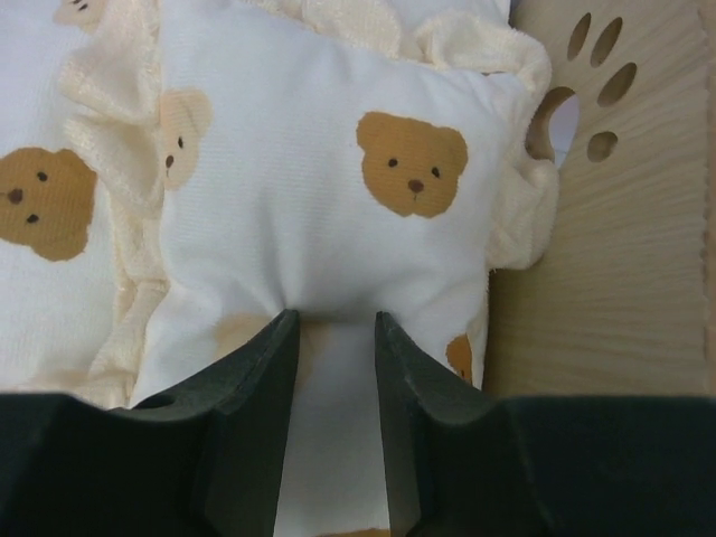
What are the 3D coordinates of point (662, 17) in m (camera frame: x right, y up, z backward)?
(0.106, 0.086, -0.149)

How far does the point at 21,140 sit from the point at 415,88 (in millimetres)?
133

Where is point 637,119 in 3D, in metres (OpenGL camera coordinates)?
(0.099, 0.051, -0.151)

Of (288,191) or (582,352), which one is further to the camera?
(582,352)

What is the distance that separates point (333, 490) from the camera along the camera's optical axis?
13.8 cm

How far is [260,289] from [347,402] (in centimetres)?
4.6

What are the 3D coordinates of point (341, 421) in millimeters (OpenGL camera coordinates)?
(-4, -50, -139)

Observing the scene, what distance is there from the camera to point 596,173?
0.166 m

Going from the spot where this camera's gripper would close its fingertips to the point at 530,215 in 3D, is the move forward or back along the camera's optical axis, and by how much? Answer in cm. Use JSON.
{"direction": "forward", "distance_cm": 2.5}

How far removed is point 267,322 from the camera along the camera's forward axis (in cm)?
13.0

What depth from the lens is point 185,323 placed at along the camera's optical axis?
4.90 inches

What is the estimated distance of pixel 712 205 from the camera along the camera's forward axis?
0.123 m

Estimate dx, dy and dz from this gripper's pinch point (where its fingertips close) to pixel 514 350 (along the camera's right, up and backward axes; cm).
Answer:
(8.1, -2.0, -5.5)

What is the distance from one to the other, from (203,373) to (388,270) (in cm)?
6.5

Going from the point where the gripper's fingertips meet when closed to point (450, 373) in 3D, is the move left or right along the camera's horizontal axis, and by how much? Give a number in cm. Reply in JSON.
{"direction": "right", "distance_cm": 2.7}

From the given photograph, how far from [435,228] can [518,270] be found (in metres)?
0.089

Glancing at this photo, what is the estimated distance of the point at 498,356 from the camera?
0.707ft

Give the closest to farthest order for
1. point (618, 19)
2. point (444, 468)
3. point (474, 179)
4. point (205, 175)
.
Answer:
point (444, 468)
point (205, 175)
point (474, 179)
point (618, 19)

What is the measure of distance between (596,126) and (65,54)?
0.670ft

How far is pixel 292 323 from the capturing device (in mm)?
132

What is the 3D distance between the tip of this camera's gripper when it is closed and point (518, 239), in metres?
0.081

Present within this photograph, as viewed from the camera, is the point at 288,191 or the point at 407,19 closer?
the point at 288,191

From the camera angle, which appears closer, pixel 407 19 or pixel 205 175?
pixel 205 175

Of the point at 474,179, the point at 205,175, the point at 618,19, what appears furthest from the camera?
the point at 618,19

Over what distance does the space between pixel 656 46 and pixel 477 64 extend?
0.061 meters

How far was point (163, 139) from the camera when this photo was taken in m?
0.123

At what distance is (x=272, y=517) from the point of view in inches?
4.37
